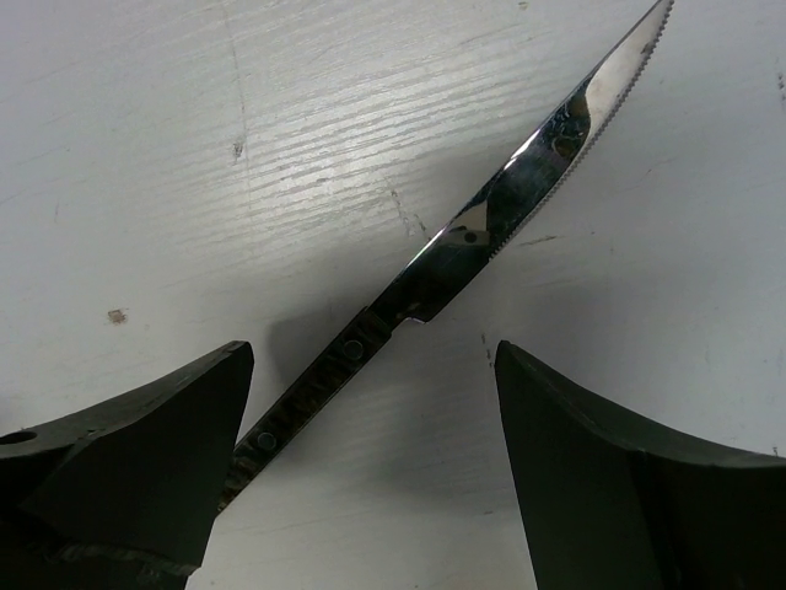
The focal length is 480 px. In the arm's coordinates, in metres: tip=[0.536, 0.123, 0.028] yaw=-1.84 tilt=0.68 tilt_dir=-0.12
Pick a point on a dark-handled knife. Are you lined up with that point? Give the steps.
Dark-handled knife: pixel (522, 184)
Where the gripper would land if it went straight down: (376, 349)
Error right in the image ≈ 0.043 m
Error up in the image ≈ 0.052 m
Image right, in the arm's axes = (cos(yaw), sin(yaw)) = (cos(-1.84), sin(-1.84)) = (-0.266, -0.964)
Image up, in the arm's axes = (-sin(yaw), cos(yaw)) = (0.964, -0.266)
Move = error right · image right + error up · image up = 0.043 · (-0.266, -0.964) + 0.052 · (0.964, -0.266) = (0.039, -0.055) m
Target = tip + move = (0.536, 0.123) + (0.039, -0.055) = (0.575, 0.068) m
Distance to move = √(0.039² + (-0.055)²) = 0.067 m
Lined up (within 0.02 m)? 0.067 ≥ 0.02, so no
